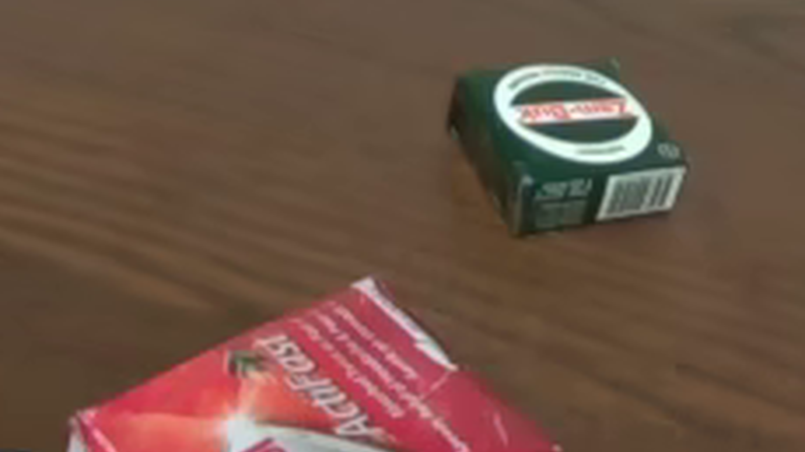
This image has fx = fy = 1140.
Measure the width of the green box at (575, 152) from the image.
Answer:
2.6 in
